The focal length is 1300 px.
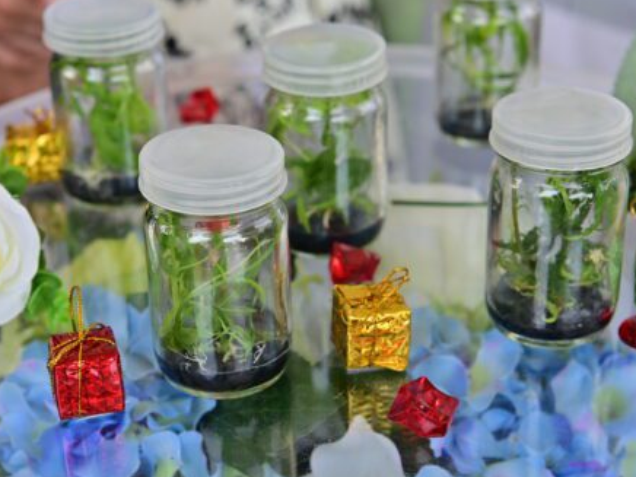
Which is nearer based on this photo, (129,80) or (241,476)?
(241,476)

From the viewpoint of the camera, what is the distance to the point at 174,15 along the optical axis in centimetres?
143

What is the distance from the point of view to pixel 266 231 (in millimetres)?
811

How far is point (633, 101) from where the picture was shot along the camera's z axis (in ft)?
3.18

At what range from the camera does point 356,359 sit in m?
0.85

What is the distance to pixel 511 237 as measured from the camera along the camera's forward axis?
0.86 metres

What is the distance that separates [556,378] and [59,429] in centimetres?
32

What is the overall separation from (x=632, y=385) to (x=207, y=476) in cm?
28

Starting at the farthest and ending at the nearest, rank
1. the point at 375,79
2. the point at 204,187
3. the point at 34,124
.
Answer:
the point at 34,124 → the point at 375,79 → the point at 204,187

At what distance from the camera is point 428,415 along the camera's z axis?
31.3 inches

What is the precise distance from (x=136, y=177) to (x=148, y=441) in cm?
29

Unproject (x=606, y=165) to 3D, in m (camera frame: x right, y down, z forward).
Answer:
(0.18, -0.04, 0.80)

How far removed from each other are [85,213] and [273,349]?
287 millimetres

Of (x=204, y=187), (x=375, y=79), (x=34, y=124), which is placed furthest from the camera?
(x=34, y=124)

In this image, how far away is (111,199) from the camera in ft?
3.42

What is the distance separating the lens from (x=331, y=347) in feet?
2.92

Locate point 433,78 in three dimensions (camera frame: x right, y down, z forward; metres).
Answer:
(0.11, -0.15, 1.24)

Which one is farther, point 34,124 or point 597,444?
point 34,124

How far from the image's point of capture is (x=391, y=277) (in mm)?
886

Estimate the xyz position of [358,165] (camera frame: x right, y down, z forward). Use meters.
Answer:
(0.03, -0.05, 0.96)

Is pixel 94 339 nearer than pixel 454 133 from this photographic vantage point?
Yes

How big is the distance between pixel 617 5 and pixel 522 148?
80cm

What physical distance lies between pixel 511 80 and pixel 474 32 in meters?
0.05
